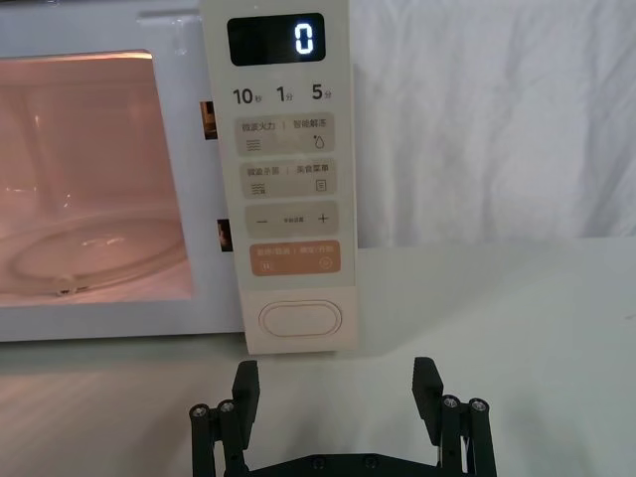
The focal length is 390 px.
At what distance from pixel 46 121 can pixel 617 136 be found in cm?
72.8

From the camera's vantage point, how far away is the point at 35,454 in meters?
0.226

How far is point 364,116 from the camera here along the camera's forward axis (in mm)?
517

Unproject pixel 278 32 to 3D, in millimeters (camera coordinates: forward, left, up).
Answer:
(208, 21, 112)

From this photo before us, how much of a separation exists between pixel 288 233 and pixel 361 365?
116 millimetres

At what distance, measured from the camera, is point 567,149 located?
1.687 feet

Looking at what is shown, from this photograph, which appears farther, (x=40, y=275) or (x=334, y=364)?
(x=40, y=275)

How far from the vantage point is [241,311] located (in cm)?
27.1

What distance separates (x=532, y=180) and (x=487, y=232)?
91mm

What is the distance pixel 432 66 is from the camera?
490mm

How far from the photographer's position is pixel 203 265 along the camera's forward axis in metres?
0.258

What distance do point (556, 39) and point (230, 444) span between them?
1.835 ft

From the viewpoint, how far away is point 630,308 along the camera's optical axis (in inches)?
13.46

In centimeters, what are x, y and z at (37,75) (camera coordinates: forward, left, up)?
(45.0, 32.5, 19.3)

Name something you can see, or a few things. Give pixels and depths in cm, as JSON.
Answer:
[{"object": "display", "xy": [275, 40], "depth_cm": 21.0}, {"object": "orange key", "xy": [296, 260], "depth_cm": 25.5}, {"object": "button", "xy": [299, 318], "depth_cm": 27.1}]

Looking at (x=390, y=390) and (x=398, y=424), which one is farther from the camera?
(x=390, y=390)

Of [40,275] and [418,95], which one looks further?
[418,95]

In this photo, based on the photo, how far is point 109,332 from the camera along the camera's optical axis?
306mm
